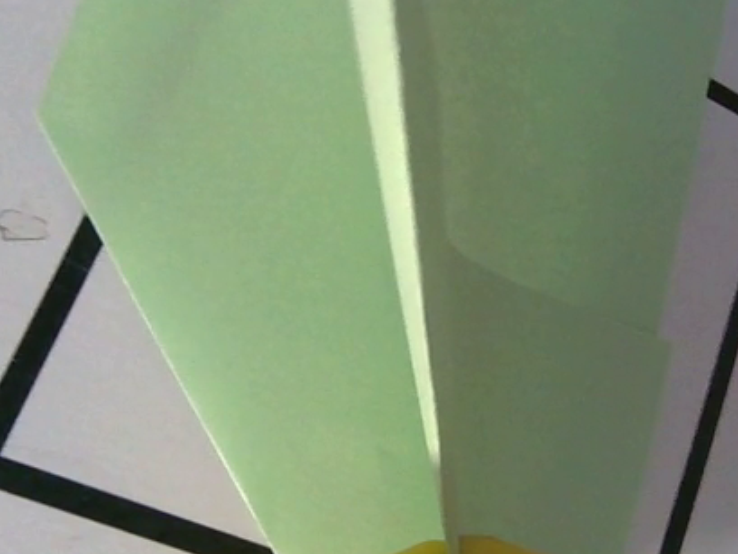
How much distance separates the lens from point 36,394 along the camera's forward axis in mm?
97

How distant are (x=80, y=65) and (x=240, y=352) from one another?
0.149 ft

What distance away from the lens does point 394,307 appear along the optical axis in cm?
10.6

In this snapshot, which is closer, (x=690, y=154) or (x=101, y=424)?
(x=101, y=424)

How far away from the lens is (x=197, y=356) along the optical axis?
0.101m

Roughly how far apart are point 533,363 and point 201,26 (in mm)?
70

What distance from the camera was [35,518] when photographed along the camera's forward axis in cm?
9.4

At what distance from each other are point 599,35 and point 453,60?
0.088 feet

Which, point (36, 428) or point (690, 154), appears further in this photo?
point (690, 154)

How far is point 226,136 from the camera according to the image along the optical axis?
0.347 feet

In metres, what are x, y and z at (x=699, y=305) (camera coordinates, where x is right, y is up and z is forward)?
(0.057, -0.005, 0.117)

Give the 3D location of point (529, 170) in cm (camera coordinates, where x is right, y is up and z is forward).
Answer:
(2.6, 1.7, 11.4)

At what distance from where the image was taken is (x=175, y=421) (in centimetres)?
9.9

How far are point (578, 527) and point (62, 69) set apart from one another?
100 mm

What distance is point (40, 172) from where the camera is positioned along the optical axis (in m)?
0.101

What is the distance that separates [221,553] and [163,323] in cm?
3.2

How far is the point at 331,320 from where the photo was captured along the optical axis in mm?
104

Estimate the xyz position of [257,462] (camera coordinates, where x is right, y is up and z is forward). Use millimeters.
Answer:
(-15, -26, 100)

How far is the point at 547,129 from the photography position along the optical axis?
0.377 ft

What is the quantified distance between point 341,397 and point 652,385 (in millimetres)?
52
